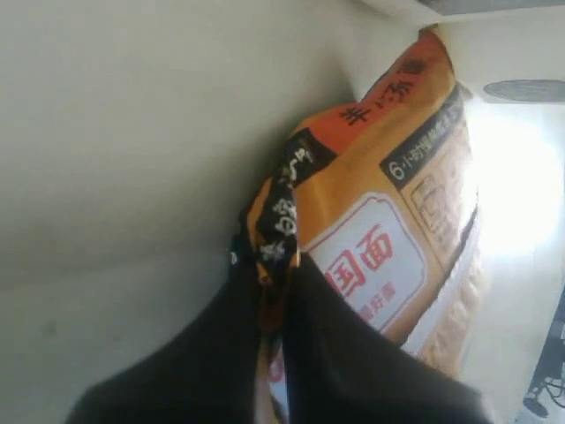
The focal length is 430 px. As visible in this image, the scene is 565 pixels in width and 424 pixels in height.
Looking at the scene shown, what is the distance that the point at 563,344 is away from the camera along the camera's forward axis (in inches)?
39.59

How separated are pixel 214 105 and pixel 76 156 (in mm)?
48

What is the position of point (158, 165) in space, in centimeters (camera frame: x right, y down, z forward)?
(-3.5, -0.7, 12.4)

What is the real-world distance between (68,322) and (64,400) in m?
0.019

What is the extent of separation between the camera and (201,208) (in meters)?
0.136

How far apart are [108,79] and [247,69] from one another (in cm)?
5.3

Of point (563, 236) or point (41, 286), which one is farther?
point (563, 236)

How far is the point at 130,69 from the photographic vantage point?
0.116m

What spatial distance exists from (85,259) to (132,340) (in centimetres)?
2.8

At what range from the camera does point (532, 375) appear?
808 millimetres

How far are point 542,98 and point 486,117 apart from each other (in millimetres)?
93

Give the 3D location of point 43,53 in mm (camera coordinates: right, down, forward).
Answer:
(-53, -31, 99)

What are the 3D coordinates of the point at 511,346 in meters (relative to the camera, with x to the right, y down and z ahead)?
(0.322, 0.216, 0.612)

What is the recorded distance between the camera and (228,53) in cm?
14.3

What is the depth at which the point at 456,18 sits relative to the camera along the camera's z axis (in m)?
0.208

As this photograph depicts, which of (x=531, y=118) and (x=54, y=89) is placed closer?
(x=54, y=89)

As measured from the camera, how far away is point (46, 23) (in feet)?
0.326

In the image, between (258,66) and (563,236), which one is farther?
(563,236)

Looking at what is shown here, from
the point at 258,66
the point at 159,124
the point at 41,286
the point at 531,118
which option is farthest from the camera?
the point at 531,118

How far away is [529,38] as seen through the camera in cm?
24.2

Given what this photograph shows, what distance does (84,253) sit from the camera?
0.353ft

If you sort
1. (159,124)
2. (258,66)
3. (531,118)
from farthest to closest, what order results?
(531,118) > (258,66) > (159,124)
